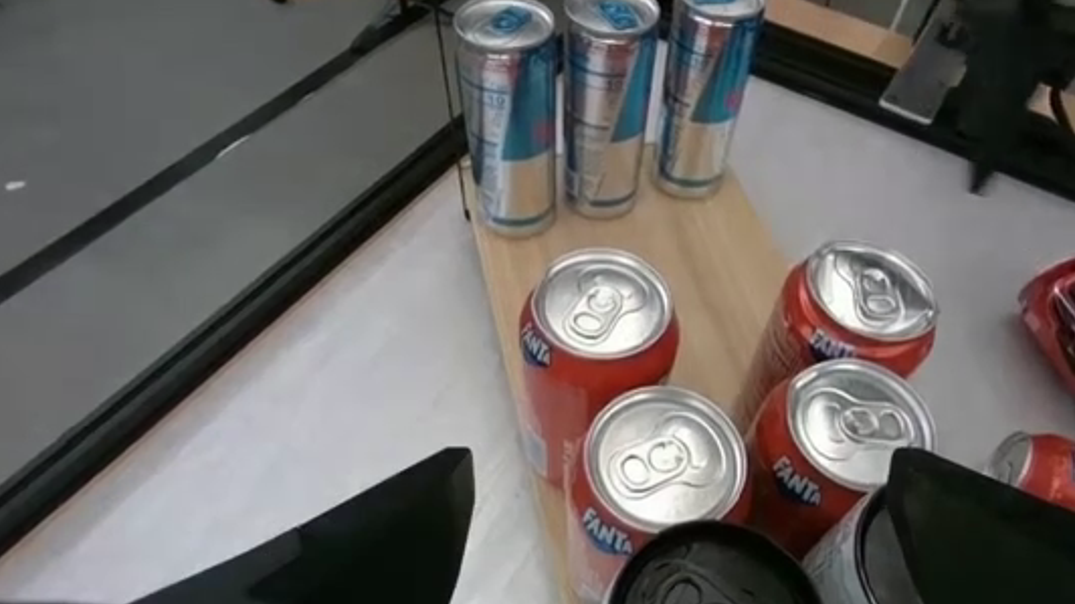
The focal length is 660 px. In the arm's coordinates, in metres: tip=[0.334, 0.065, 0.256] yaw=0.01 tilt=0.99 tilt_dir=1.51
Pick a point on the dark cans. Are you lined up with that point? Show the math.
Dark cans: at (671, 584)
Spot straight below the gripper: (633, 590)
Offset right in the picture ≈ 0.010 m
Offset up in the picture ≈ 0.001 m
Picture right, in the arm's axes = (cos(yaw), sin(yaw)) = (cos(0.01), sin(0.01)) = (1.000, 0.010)
Picture up, in the arm's axes = (-sin(yaw), cos(yaw)) = (-0.010, 1.000)
Move = offset right · picture right + offset up · picture up = 0.010 · (1.000, 0.010) + 0.001 · (-0.010, 1.000) = (0.010, 0.001) m
Target = tip + move = (0.334, 0.065) + (0.010, 0.001) = (0.344, 0.066) m
Length of the move = √(0.010² + 0.001²) = 0.010 m
Lined up (within 0.02 m)? 0.010 < 0.02, so yes
